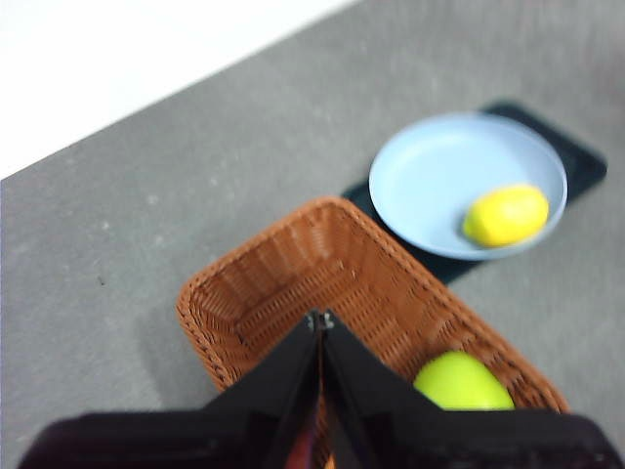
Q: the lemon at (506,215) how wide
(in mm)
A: approx. 53 mm
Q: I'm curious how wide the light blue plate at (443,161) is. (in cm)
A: approx. 20.1 cm
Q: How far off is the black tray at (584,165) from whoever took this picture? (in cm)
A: approx. 49.9 cm
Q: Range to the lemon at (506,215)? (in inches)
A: approx. 16.2 in
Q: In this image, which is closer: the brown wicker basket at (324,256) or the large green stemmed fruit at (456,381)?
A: the large green stemmed fruit
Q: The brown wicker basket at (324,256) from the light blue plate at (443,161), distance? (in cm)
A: approx. 19.2 cm
